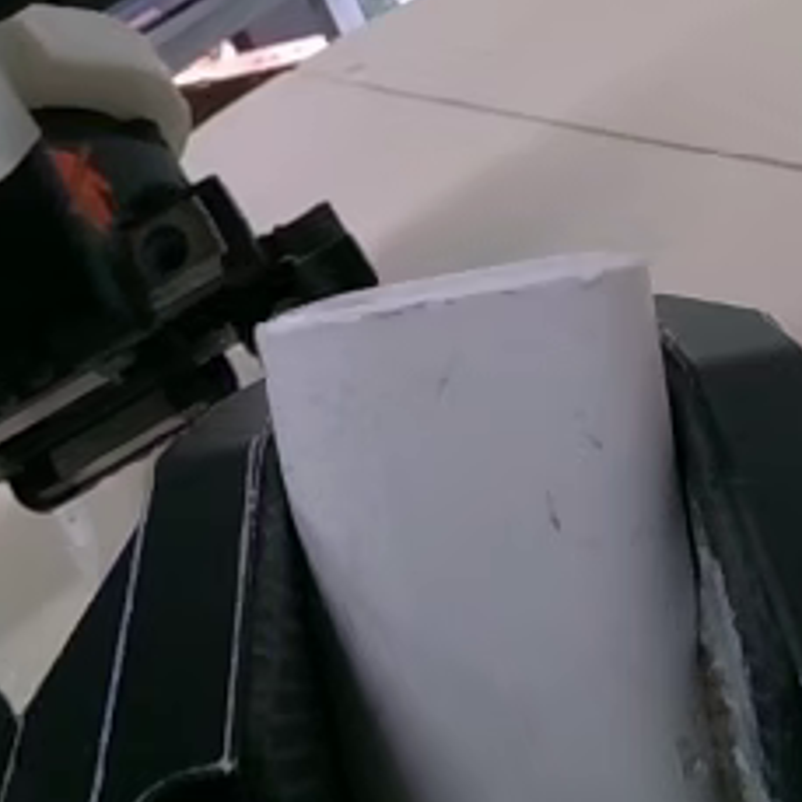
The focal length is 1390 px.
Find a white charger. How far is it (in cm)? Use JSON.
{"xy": [499, 600], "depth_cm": 7.2}
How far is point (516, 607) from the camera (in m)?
0.072
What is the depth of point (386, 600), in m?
0.074
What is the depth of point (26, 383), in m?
0.157
